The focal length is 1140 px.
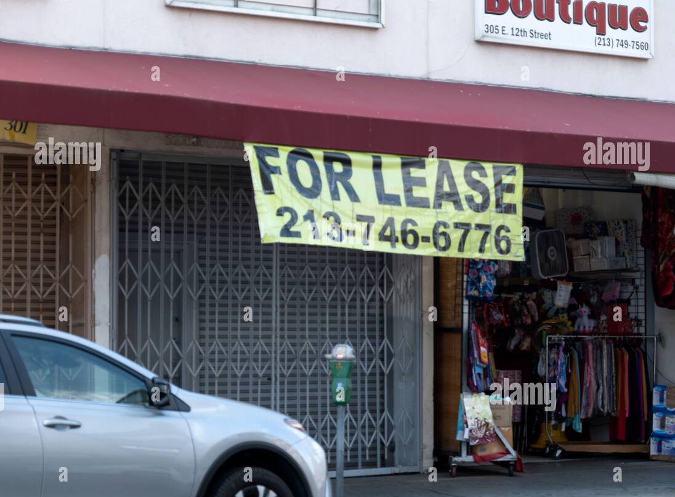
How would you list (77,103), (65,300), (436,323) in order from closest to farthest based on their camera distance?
1. (77,103)
2. (65,300)
3. (436,323)

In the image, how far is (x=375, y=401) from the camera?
12.8 meters

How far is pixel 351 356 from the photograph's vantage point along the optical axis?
9450mm

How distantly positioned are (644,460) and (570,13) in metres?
5.70

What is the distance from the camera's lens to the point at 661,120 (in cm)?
1258

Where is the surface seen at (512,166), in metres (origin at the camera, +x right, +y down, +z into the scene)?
(1.70, -0.80, 11.13)

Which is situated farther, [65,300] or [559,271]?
[559,271]

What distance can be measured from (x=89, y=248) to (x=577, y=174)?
5.61 m

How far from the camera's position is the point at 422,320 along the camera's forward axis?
12.8 m

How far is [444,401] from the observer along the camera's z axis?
1305 centimetres

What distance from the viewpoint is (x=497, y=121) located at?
11.3m

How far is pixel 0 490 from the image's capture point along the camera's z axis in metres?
6.91

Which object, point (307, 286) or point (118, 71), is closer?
point (118, 71)

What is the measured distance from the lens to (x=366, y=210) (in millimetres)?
10380

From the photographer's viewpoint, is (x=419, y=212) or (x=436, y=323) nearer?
(x=419, y=212)

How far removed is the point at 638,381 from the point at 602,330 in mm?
846

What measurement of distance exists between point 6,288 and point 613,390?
7788 mm

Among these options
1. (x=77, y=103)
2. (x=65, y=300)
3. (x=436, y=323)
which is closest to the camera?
(x=77, y=103)

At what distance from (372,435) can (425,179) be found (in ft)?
11.2

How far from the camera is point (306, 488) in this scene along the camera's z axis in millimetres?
7890

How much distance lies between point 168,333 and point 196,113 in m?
2.82

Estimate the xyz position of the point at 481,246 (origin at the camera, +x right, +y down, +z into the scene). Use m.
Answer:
(1.38, -0.02, 10.97)

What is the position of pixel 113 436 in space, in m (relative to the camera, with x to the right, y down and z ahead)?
(-1.43, 1.20, 7.28)
